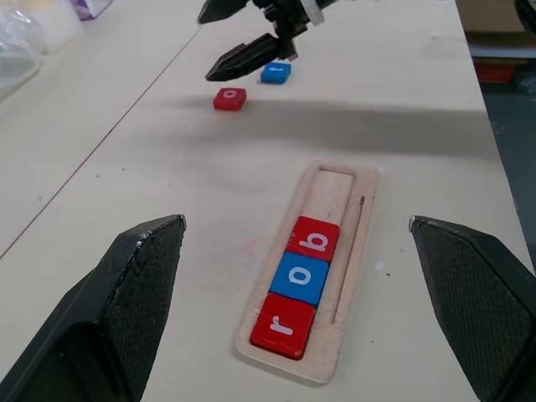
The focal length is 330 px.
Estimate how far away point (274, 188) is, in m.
0.27
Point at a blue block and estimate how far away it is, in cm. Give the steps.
Position in the image: (276, 72)
Edge pixels: (262, 72), (289, 74)
Size in pixels = sqrt((289 - 262)**2 + (74 - 72)**2) = 27 px
Actual size ~ 3.1 cm
Depth = focal length * actual size / size in pixels = 330 * 3.1 / 27 = 37.9 cm
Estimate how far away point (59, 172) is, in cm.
30.5
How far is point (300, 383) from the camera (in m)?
0.18
